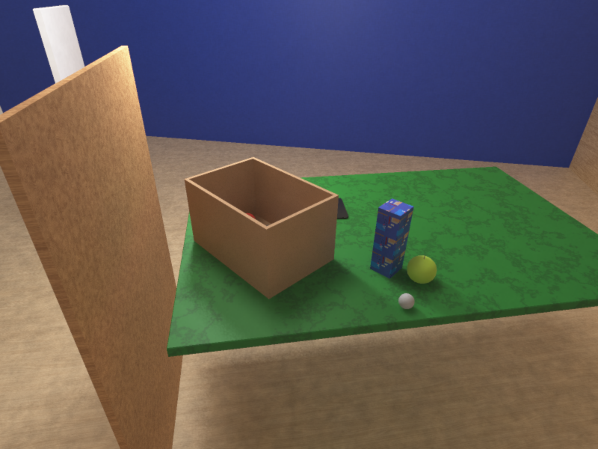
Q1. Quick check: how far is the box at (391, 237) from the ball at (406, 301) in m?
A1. 0.17 metres.

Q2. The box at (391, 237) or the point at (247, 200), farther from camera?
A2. The point at (247, 200).

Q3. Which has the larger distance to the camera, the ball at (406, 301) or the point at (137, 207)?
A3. The point at (137, 207).

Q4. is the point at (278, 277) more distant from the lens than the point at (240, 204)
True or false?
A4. False.

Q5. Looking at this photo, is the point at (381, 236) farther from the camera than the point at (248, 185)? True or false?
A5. False.

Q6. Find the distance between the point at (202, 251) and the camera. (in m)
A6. 1.21 metres.

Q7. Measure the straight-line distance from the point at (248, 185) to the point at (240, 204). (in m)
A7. 0.07 metres.

